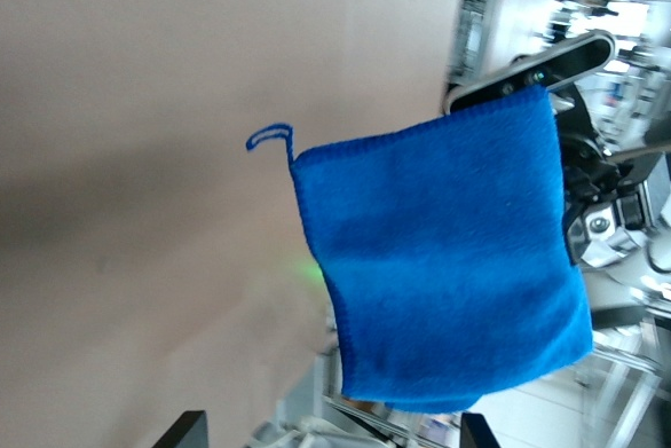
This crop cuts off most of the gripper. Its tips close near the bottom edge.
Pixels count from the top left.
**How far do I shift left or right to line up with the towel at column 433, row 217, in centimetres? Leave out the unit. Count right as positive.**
+3.9

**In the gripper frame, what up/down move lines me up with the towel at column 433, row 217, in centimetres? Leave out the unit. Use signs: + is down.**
-8.3

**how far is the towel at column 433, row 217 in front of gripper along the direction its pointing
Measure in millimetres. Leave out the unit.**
21

